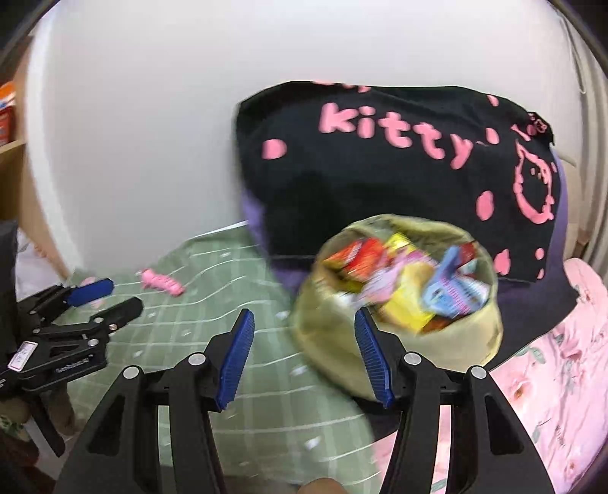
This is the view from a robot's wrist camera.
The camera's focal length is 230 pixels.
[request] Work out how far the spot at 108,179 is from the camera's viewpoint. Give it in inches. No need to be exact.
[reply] 15 inches
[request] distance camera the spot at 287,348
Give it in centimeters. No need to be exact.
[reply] 30 centimeters
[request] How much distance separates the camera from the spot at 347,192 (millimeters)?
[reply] 329 millimeters
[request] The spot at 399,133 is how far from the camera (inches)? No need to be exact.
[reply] 13 inches
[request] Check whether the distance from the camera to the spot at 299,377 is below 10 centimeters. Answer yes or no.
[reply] no
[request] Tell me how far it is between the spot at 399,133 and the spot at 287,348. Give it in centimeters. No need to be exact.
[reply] 37 centimeters
